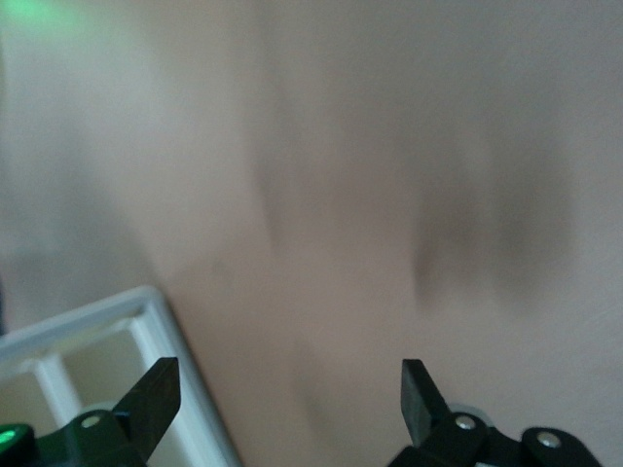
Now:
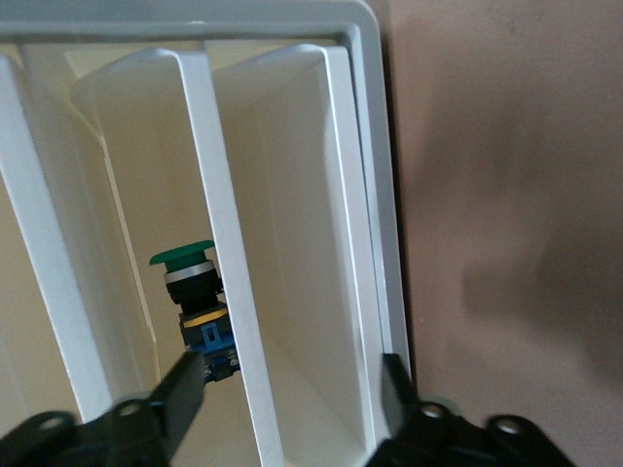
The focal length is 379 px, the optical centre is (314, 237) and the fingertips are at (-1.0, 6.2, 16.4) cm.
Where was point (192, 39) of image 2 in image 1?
[46, 346]
